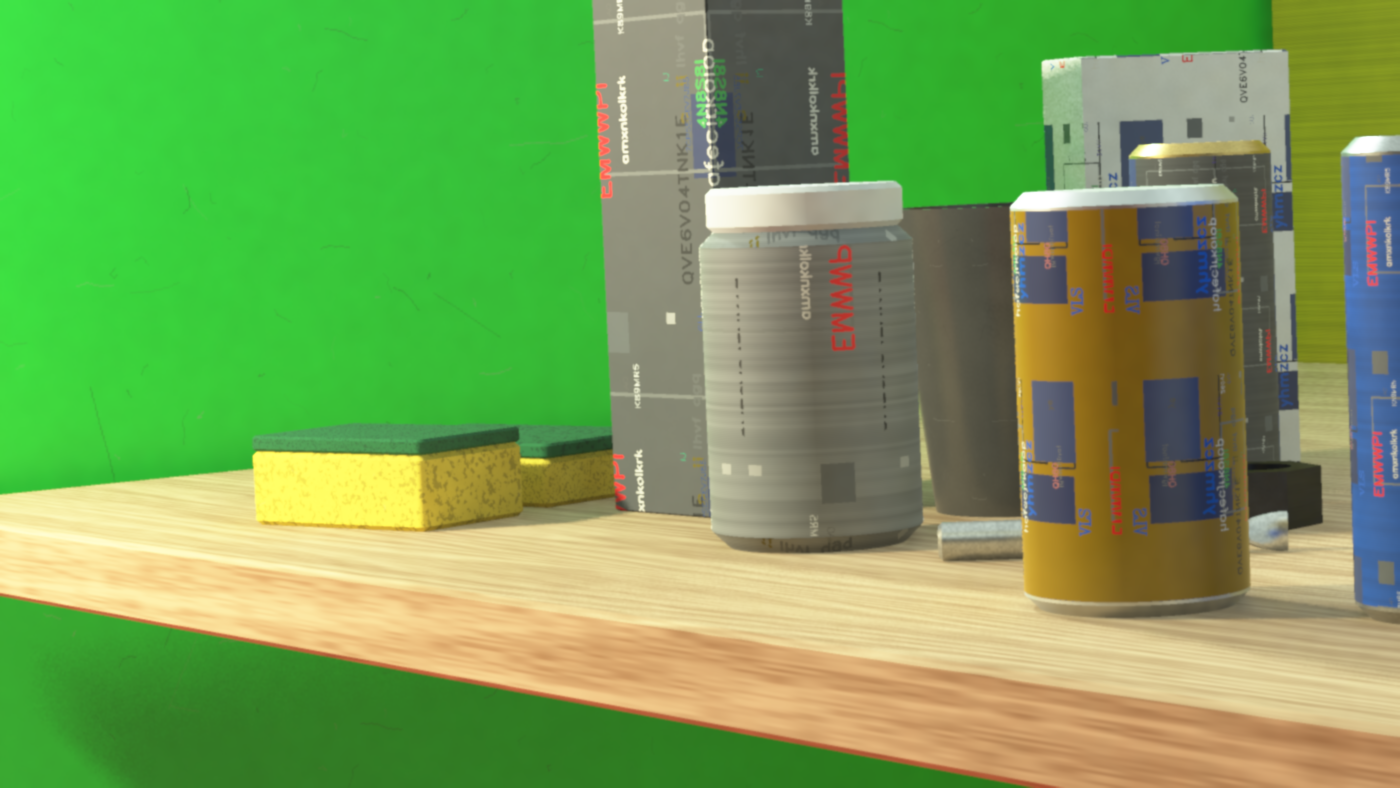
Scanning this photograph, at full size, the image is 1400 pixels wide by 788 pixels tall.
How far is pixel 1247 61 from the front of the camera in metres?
1.368

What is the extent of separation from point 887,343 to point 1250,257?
0.577ft

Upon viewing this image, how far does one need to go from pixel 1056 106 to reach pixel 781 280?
0.910 feet

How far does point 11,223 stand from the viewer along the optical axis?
59.93 inches

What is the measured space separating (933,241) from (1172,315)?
0.281 meters

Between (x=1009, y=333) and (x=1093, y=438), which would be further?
(x=1009, y=333)

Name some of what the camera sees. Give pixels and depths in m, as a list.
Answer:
- sponge [388,476]: 1.273 m
- jar [810,368]: 1.135 m

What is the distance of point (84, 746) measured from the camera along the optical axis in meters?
1.552

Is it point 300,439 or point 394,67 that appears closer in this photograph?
point 300,439

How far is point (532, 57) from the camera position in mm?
1687

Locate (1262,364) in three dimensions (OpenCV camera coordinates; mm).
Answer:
(210, -11, 1251)

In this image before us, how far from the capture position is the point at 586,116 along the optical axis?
170.8cm

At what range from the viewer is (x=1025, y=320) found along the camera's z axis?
968 mm

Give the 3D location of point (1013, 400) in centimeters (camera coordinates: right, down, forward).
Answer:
(11.4, 0.2, 122.1)

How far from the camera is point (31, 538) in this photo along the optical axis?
1341 millimetres

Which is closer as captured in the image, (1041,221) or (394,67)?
(1041,221)

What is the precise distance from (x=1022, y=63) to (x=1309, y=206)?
21.4cm

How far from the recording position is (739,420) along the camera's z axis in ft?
3.764
